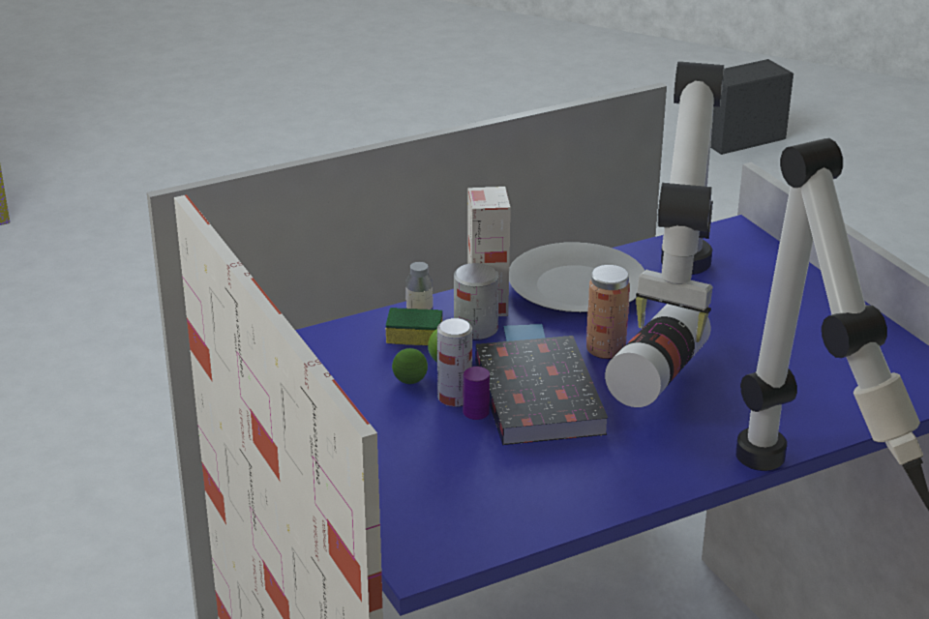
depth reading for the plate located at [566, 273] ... 2.79 meters
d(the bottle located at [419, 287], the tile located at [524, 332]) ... 0.19 meters
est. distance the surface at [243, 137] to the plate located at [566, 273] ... 2.73 meters
